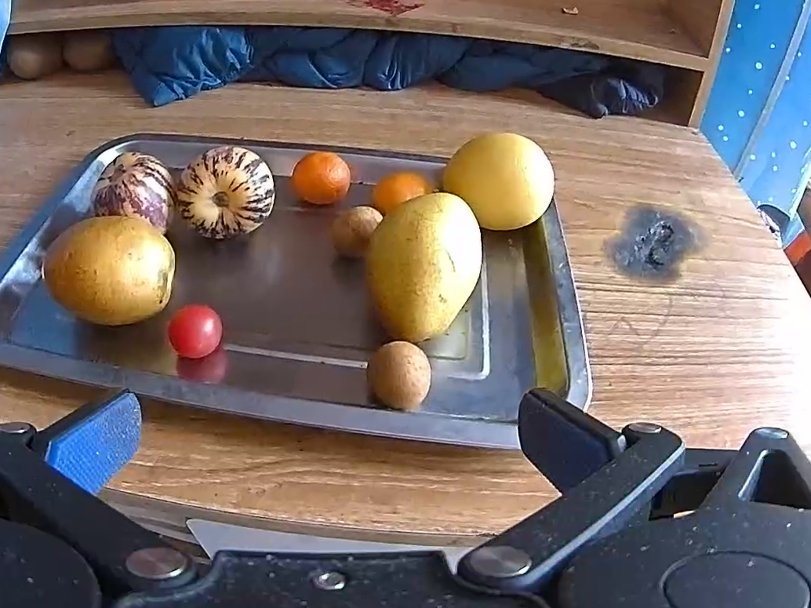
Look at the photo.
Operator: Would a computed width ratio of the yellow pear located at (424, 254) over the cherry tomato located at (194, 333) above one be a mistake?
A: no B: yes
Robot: A
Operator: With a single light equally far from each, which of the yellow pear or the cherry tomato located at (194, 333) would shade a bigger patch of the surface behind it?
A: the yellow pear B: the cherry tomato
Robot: A
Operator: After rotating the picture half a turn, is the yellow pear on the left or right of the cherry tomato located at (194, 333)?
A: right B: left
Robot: B
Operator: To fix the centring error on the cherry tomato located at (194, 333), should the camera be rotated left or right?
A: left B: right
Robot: A
